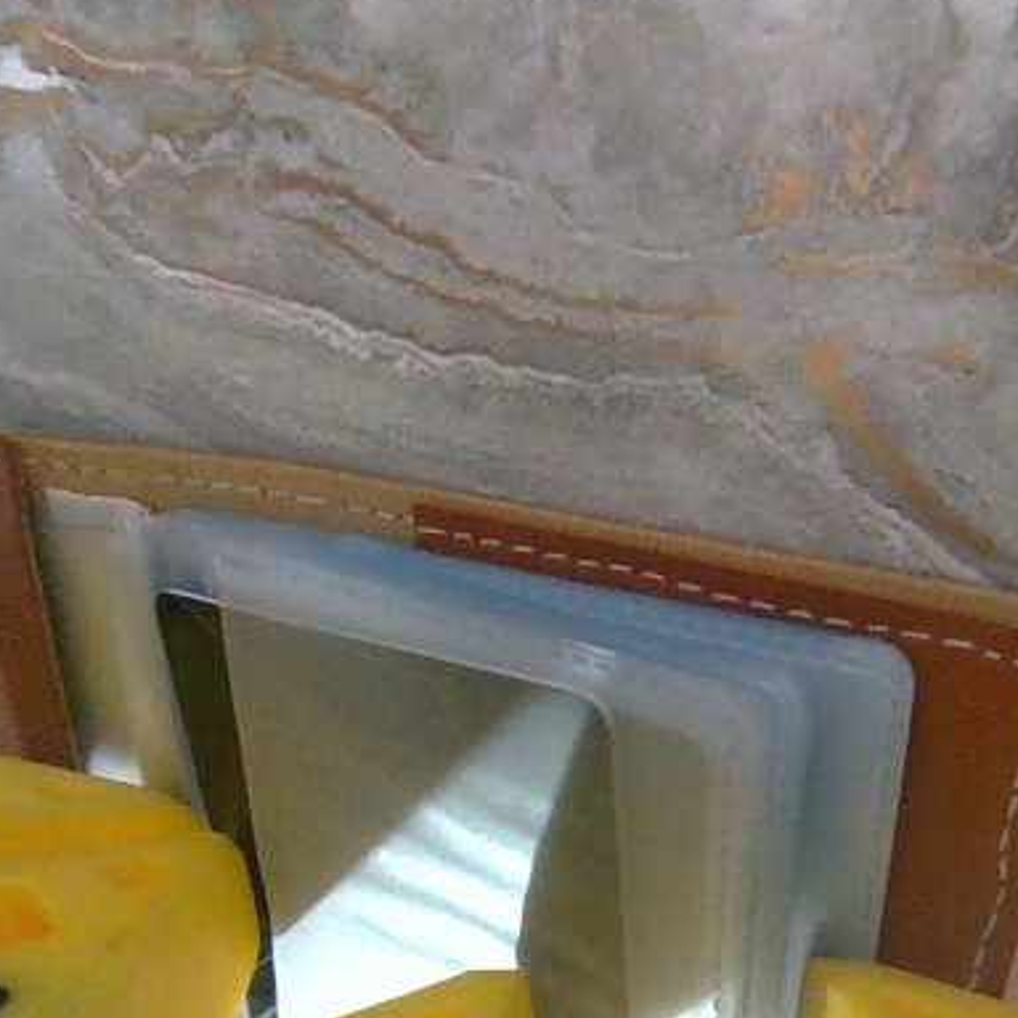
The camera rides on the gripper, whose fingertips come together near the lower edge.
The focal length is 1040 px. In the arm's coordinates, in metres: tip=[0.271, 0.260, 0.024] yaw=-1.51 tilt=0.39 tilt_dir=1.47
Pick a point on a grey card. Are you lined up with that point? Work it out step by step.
Grey card: at (420, 778)
Spot straight below the gripper: (672, 1010)
Gap right in the image ≈ -0.022 m
Gap up in the image ≈ 0.022 m
Image right, in the arm's axes = (cos(yaw), sin(yaw)) = (cos(-1.51), sin(-1.51)) = (0.061, -0.998)
Image up, in the arm's axes = (-sin(yaw), cos(yaw)) = (0.998, 0.061)
Move = gap right × image right + gap up × image up = -0.022 × (0.061, -0.998) + 0.022 × (0.998, 0.061) = (0.021, 0.023) m
Target = tip + move = (0.271, 0.260) + (0.021, 0.023) = (0.292, 0.283) m
Length of the move = √(0.021² + 0.023²) = 0.031 m
Lined up (within 0.02 m)? 0.031 ≥ 0.02, so no
